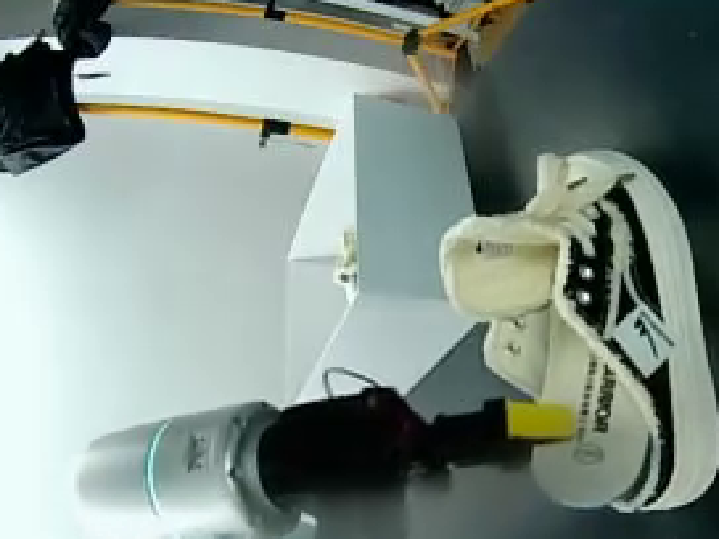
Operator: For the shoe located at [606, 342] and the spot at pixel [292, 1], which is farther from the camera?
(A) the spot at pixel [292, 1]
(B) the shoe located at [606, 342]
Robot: A
